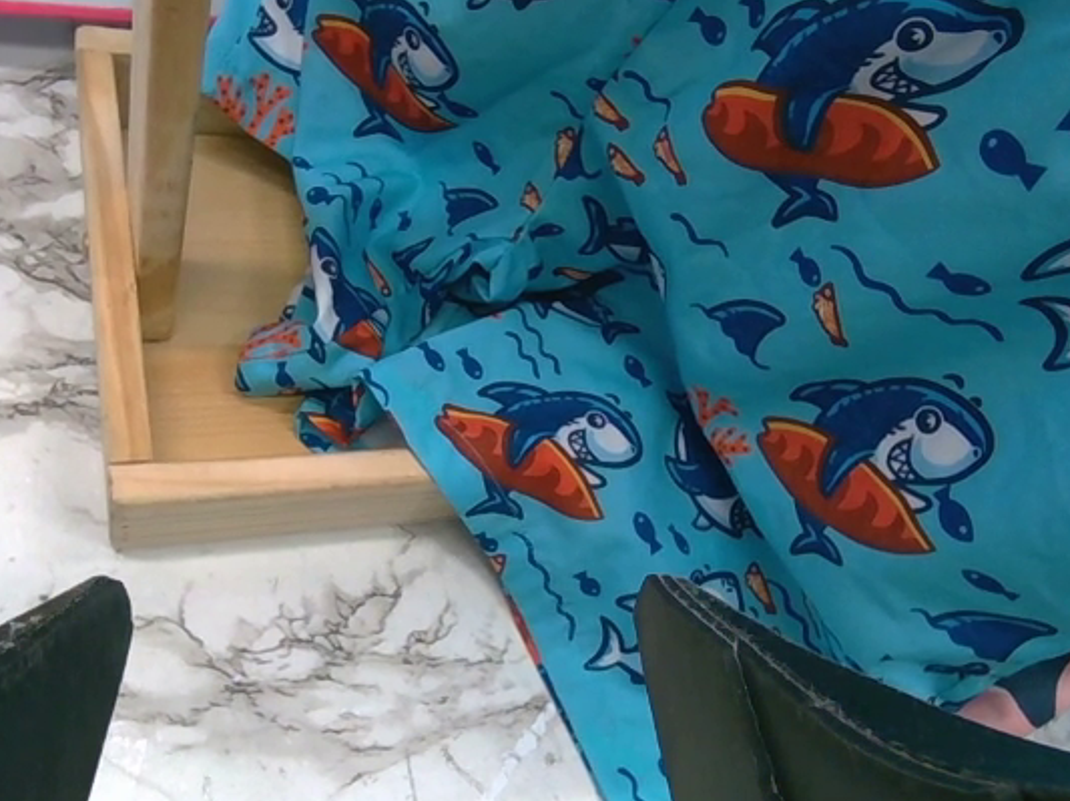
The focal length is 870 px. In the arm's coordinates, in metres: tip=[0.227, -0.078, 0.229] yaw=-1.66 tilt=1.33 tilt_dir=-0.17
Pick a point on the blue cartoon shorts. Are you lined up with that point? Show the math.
Blue cartoon shorts: at (785, 290)
Going straight down, the gripper lands at: (236, 769)
Gap right in the image ≈ 0.153 m
Gap up in the image ≈ 0.140 m
Image right, in the arm's axes = (cos(yaw), sin(yaw)) = (cos(-1.66), sin(-1.66)) = (-0.089, -0.996)
Image up, in the arm's axes = (-sin(yaw), cos(yaw)) = (0.996, -0.089)
Move = gap right × image right + gap up × image up = 0.153 × (-0.089, -0.996) + 0.140 × (0.996, -0.089) = (0.126, -0.165) m
New position = tip + move = (0.227, -0.078) + (0.126, -0.165) = (0.353, -0.243) m
Length of the move = √(0.126² + (-0.165)²) = 0.208 m
Lined up (within 0.02 m)? 0.208 ≥ 0.02, so no
